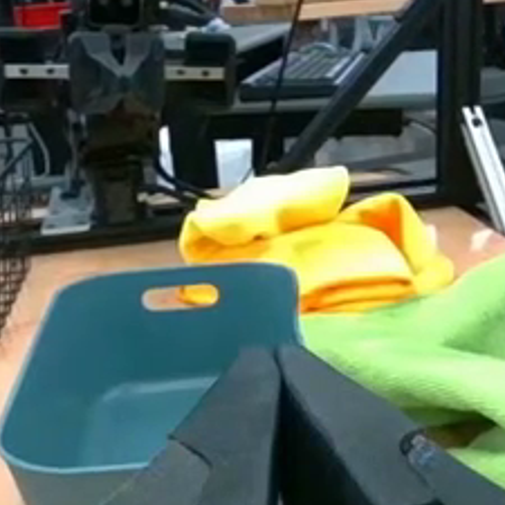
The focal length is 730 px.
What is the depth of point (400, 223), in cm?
62.5
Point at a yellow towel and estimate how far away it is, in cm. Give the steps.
Position in the image: (360, 250)
Opposite edges: (180, 240), (434, 240)
Span in the image = 434 − 180 = 254 px
Physical span ≈ 21.7 cm
Distance = focal length × physical span / span in the image = 730 × 21.7 / 254 = 62.4 cm
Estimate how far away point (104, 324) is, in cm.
47.0
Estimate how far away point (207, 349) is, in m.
0.482
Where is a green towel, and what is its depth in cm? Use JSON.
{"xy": [474, 357], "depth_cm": 40.6}
